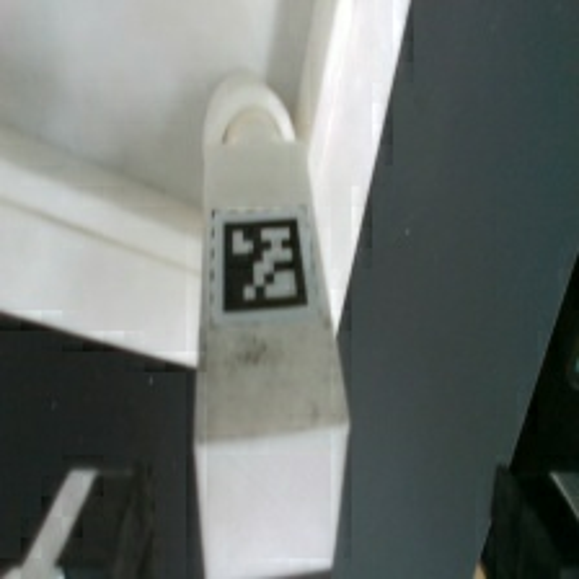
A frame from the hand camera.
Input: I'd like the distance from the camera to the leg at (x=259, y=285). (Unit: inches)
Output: 3.9 in.
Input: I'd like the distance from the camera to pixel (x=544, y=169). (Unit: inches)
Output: 8.5 in.
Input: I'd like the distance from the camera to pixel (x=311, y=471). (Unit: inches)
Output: 3.3 in.
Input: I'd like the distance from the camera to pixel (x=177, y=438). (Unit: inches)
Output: 7.5 in.
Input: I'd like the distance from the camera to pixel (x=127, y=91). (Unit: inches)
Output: 6.0 in.
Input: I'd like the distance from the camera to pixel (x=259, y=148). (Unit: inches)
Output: 4.9 in.
